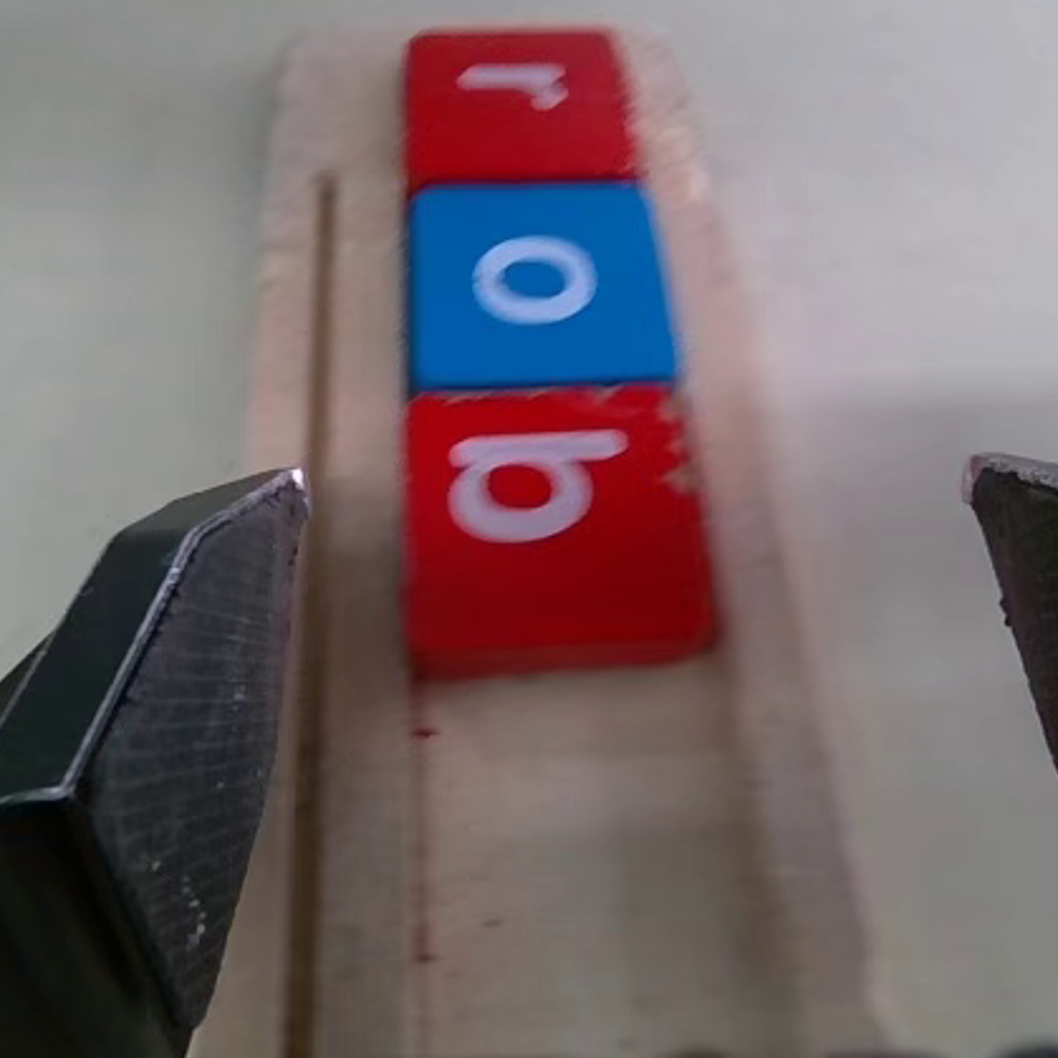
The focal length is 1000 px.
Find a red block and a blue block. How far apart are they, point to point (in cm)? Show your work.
Red block: pixel (554, 508), depth ~ 10.8 cm
Blue block: pixel (536, 276), depth ~ 12.5 cm
Offset across the image ~ 2.8 cm
Depth offset = 12.5 - 10.8 = 1.7 cm
Total distance = sqrt(offset across the image**2 + depth offset**2) = sqrt(2.8**2 + 1.7**2) = 3.3 cm
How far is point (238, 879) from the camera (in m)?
0.08
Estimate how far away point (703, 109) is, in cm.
15.4
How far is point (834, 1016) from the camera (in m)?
0.09
